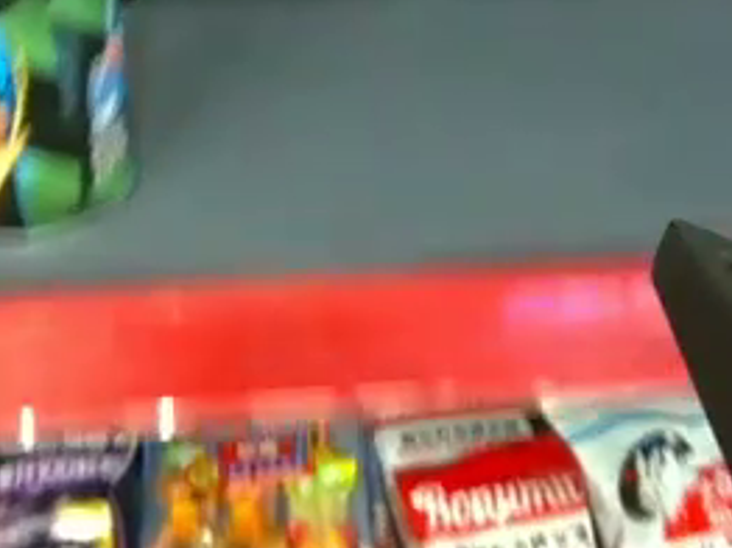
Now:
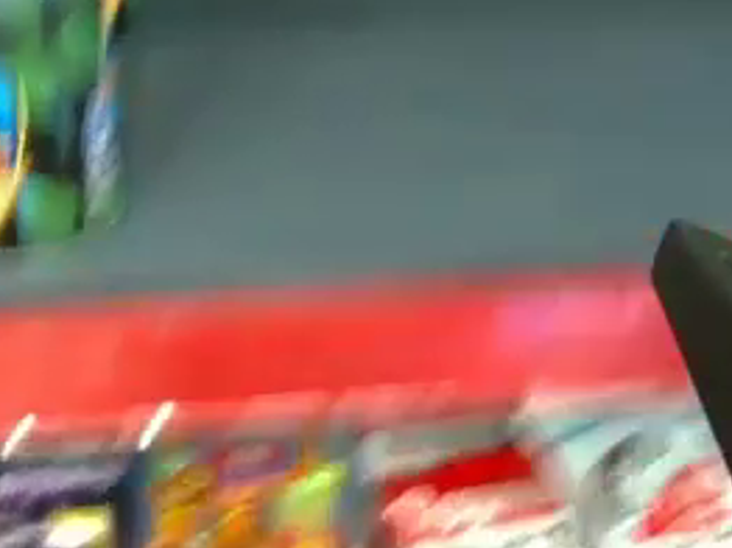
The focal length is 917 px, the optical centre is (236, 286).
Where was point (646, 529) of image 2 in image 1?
[674, 529]
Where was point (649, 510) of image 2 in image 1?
[675, 509]
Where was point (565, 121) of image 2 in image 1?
[609, 98]
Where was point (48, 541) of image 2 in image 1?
[49, 536]
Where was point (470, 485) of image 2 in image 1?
[485, 482]
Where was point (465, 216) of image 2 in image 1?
[502, 199]
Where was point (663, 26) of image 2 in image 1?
out of view
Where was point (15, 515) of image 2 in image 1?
[14, 509]
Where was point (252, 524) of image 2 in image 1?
[262, 520]
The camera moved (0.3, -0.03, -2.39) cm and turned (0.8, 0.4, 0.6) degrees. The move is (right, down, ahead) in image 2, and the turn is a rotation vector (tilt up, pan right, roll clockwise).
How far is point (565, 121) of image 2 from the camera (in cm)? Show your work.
In image 1: (609, 98)
Lens distortion: small
With the camera's turn undone = (609, 98) rotated by (-0.8, -0.4, -0.6) degrees = (599, 108)
Parallax in x = 599 - 565 = 34 px
Pixels from centre = 599 - 236 = 363 px
Depth = (focal length * move right - pixels from centre * move ahead) / parallax = (917 * 0.3 - 363 * (-2.39)) / 34 = (275.1 - (-867.57)) / 34 = 1142.67 / 34 = 33.6 cm
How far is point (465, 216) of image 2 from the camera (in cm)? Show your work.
In image 1: (502, 199)
Lens distortion: small
With the camera's turn undone = (502, 199) rotated by (-0.8, -0.4, -0.6) degrees = (494, 209)
Parallax in x = 494 - 465 = 29 px
Pixels from centre = 494 - 236 = 258 px
Depth = (focal length * move right - pixels from centre * move ahead) / parallax = (917 * 0.3 - 258 * (-2.39)) / 29 = (275.1 - (-616.62)) / 29 = 891.72 / 29 = 30.7 cm
